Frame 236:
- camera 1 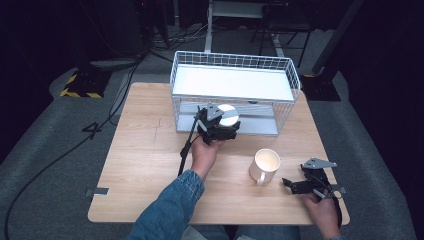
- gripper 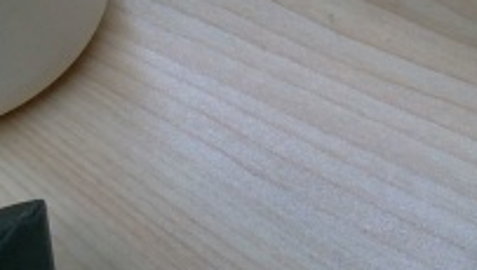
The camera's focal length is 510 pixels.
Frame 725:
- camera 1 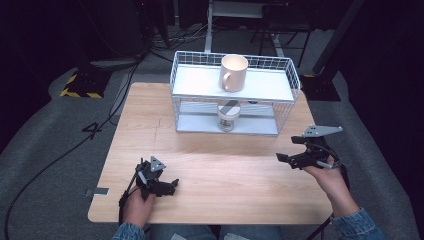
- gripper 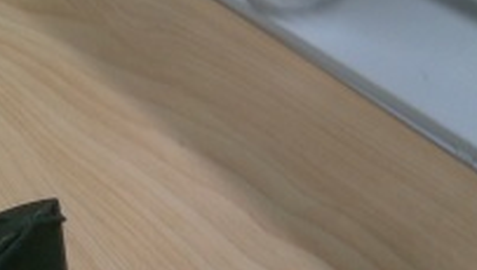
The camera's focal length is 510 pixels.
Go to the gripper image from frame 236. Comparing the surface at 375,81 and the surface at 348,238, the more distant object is the surface at 375,81.
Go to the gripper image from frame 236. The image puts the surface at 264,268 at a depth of 10.1 centimetres.
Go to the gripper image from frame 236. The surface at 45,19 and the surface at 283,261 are 7.0 centimetres apart.
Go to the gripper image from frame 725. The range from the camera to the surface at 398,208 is 24.4 centimetres.
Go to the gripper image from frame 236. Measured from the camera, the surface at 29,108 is 12.3 centimetres away.
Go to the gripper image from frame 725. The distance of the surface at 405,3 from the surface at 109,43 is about 18.3 centimetres.
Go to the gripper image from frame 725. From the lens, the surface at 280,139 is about 27.4 centimetres away.
